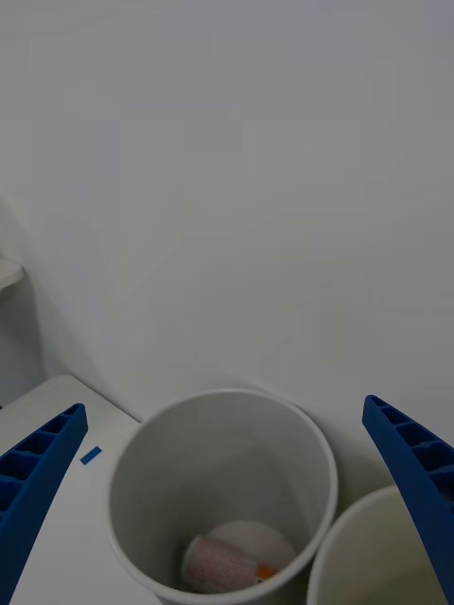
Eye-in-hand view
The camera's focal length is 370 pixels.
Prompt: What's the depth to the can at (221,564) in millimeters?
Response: 443

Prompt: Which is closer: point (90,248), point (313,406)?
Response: point (313,406)

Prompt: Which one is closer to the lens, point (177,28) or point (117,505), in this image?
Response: point (177,28)

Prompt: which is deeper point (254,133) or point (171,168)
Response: point (171,168)

